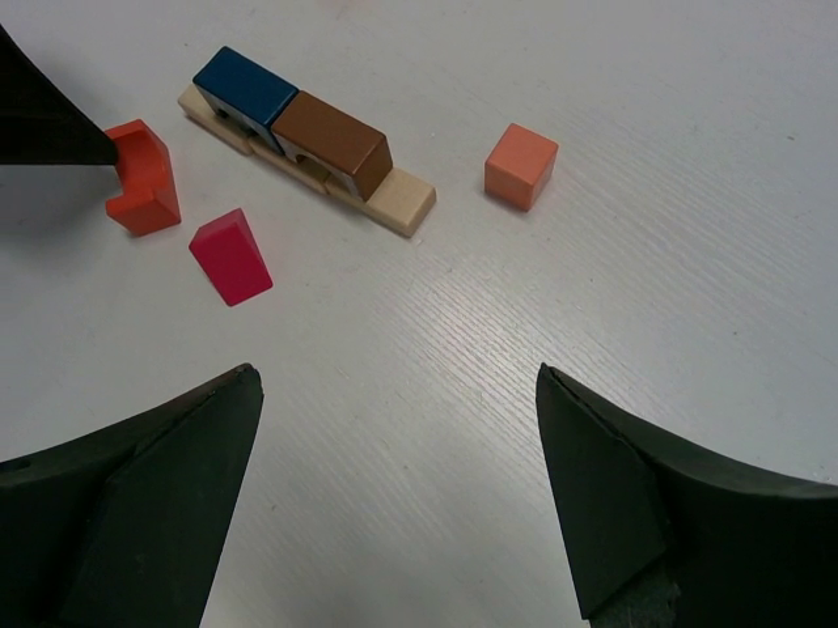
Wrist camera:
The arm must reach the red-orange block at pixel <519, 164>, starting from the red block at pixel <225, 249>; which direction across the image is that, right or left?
right
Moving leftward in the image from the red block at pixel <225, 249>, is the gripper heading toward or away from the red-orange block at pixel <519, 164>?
away from
